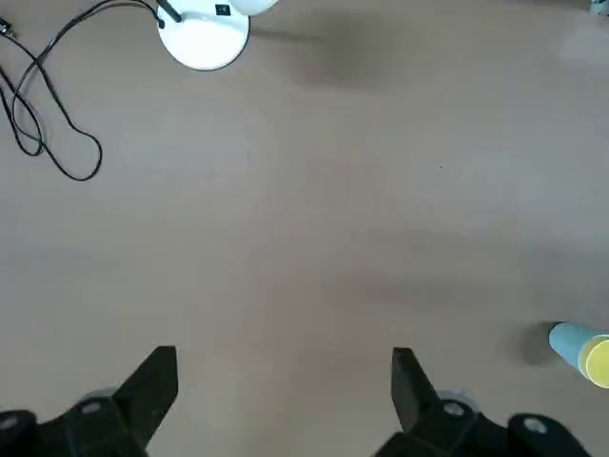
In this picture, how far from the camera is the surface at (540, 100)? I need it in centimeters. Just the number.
58.8
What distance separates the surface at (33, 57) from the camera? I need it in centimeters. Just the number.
57.3
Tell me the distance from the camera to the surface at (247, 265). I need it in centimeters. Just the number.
61.6
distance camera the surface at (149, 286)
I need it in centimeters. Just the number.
61.9
